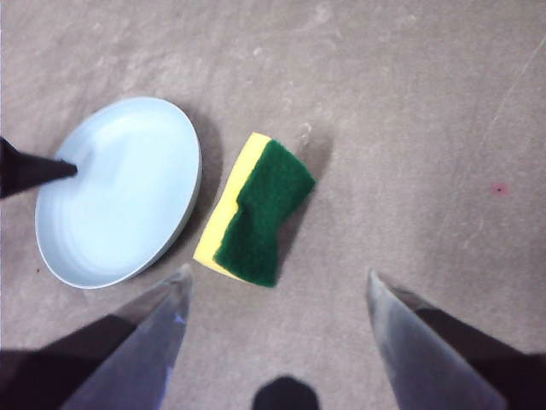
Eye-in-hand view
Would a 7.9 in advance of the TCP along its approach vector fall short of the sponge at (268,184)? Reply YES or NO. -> NO
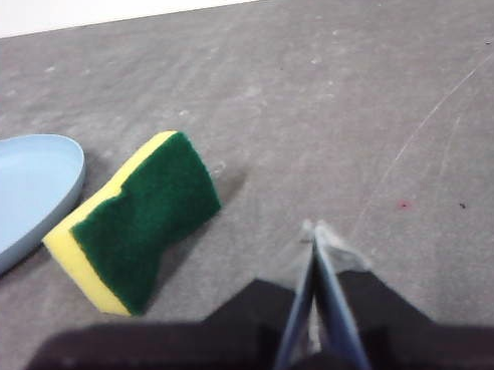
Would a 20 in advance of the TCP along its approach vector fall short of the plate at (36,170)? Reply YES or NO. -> NO
